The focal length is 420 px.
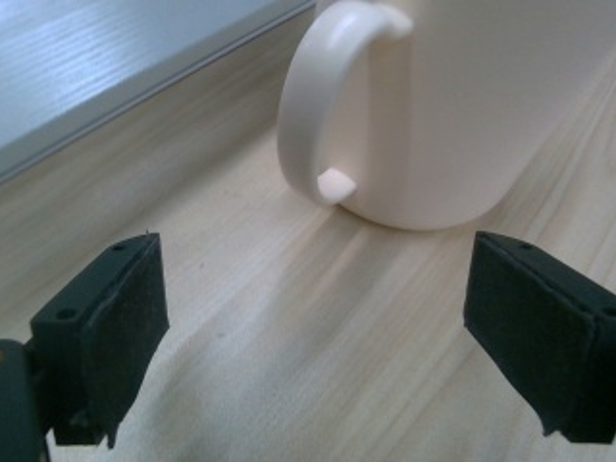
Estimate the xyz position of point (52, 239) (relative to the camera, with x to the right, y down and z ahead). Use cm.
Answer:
(-8.5, 0.3, 13.2)

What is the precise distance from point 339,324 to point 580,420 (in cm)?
6.9

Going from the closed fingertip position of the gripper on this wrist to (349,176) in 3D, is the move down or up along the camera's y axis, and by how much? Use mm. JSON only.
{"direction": "up", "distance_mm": 25}

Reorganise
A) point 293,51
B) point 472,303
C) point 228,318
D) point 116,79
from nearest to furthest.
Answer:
point 472,303 → point 228,318 → point 116,79 → point 293,51

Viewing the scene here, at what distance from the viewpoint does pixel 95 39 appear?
171 millimetres

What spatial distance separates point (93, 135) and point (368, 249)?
0.116 meters

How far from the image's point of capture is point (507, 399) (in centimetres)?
12.4

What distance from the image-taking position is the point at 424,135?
0.117m

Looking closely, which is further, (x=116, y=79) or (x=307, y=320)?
(x=116, y=79)

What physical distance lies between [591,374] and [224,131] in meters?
0.144

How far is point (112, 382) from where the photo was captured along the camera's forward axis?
6.8 cm

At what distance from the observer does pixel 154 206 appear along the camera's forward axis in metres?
0.145

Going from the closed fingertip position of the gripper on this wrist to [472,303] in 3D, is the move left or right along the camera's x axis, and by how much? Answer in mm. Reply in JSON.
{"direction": "right", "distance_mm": 37}

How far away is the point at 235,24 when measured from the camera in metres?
0.190

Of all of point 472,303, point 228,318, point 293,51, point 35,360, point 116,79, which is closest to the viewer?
point 35,360

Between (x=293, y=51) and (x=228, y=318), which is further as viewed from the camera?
(x=293, y=51)

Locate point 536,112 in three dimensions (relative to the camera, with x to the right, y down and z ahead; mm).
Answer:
(61, -32, 116)

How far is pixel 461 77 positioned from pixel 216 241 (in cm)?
8.8

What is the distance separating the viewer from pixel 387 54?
102 mm

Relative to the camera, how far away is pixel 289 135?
0.097m

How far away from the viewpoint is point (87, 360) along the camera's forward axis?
0.061m

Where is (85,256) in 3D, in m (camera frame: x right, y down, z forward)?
(-0.072, 0.008, 0.130)

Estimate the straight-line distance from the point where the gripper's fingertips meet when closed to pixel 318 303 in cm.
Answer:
2.5

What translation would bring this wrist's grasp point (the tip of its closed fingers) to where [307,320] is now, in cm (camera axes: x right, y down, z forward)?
(-0.1, 2.0, 1.5)

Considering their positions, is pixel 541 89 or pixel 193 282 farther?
pixel 193 282

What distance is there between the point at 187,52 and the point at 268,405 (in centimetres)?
14.6
